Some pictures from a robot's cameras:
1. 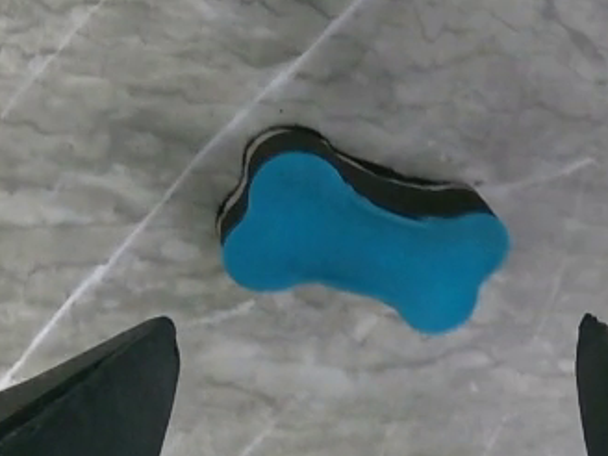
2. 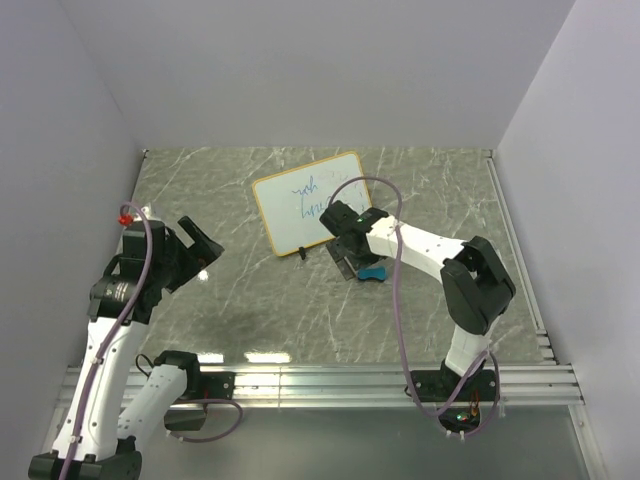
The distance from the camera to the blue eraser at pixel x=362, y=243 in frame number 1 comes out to 17.9cm.
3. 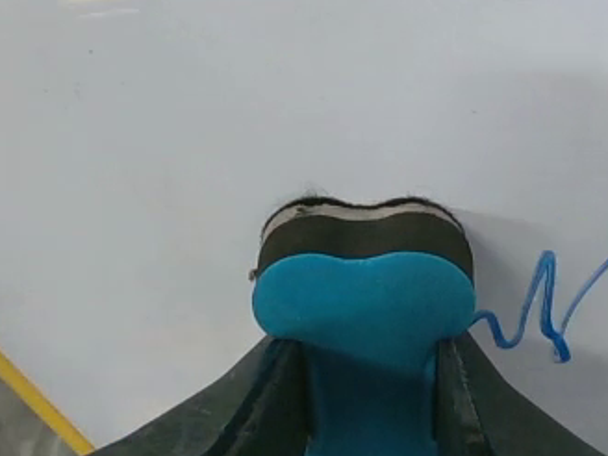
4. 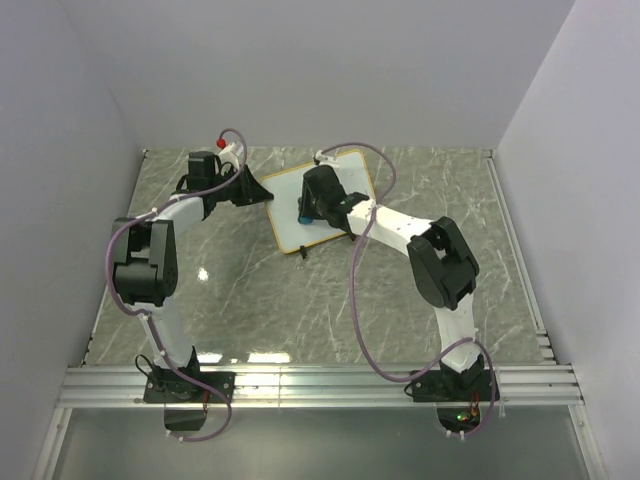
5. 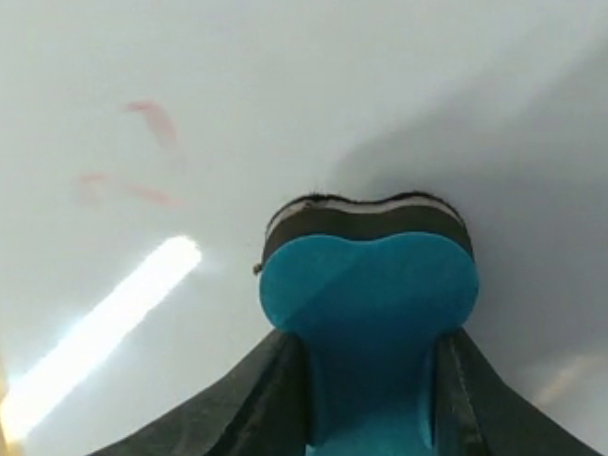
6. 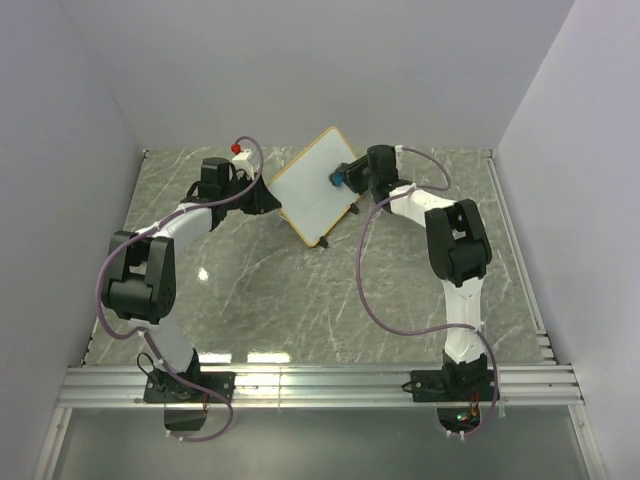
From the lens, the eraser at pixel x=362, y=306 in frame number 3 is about 12.2cm away.
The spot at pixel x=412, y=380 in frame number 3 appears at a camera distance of 12.8cm.
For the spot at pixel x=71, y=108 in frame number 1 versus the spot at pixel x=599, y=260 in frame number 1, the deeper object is the spot at pixel x=599, y=260 in frame number 1.
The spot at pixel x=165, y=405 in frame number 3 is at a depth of 17.9cm.
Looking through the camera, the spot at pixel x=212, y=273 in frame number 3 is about 15.6cm away.
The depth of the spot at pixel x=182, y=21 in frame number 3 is 12.4cm.
